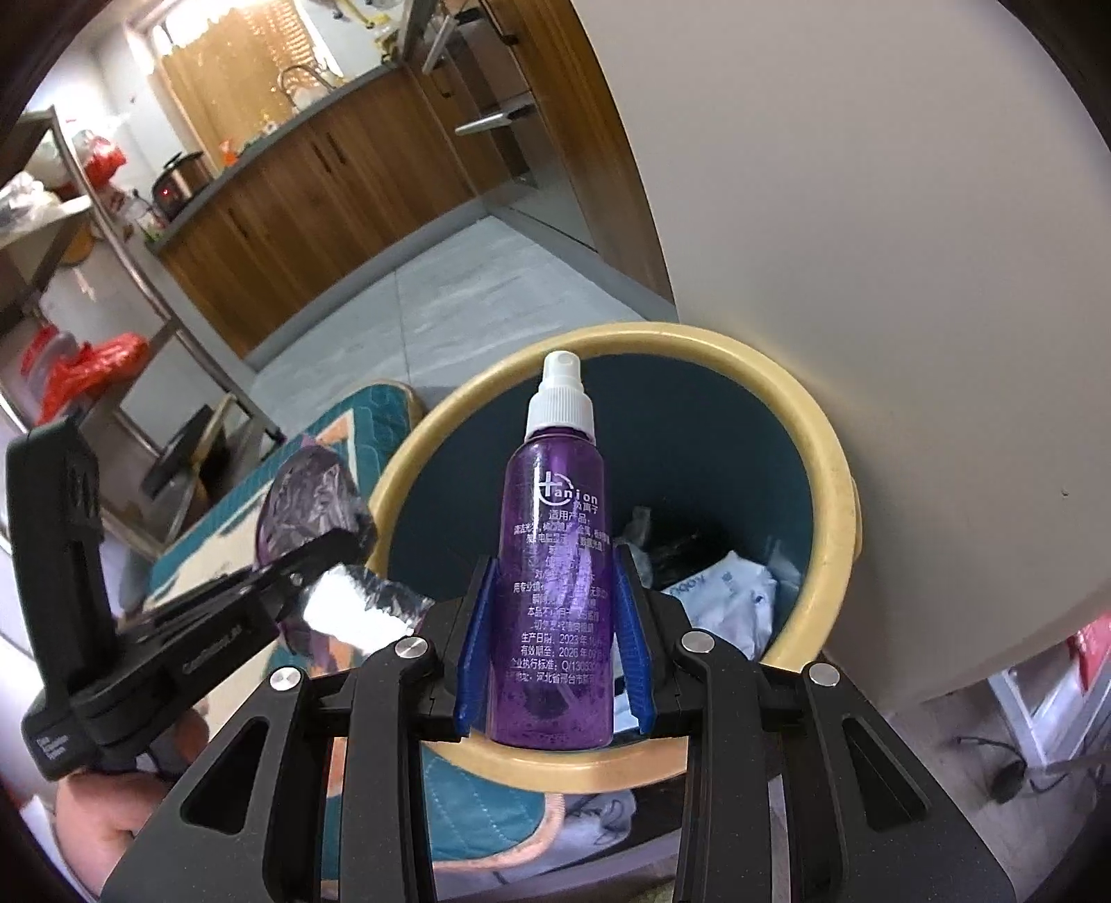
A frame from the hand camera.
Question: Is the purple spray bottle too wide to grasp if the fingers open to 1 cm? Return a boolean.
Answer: true

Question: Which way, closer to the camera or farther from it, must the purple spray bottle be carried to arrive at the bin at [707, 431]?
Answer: farther

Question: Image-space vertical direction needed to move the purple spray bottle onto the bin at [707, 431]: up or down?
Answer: up

